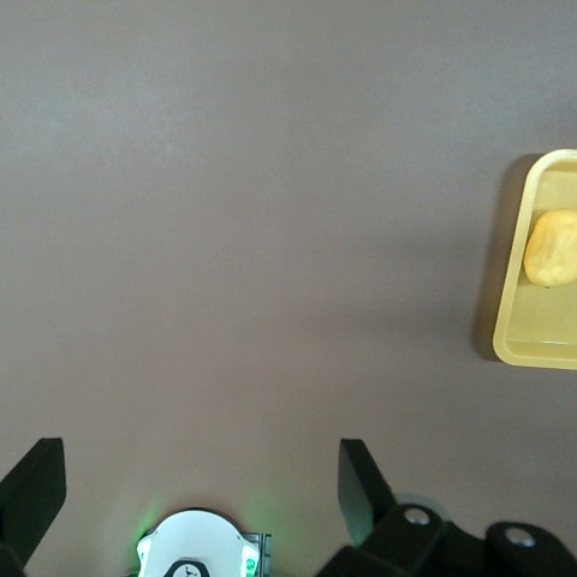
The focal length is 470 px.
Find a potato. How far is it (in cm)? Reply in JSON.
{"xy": [560, 247], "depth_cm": 52.4}
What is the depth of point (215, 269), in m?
0.608
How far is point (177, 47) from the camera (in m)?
0.545
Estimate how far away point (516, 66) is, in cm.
52.0
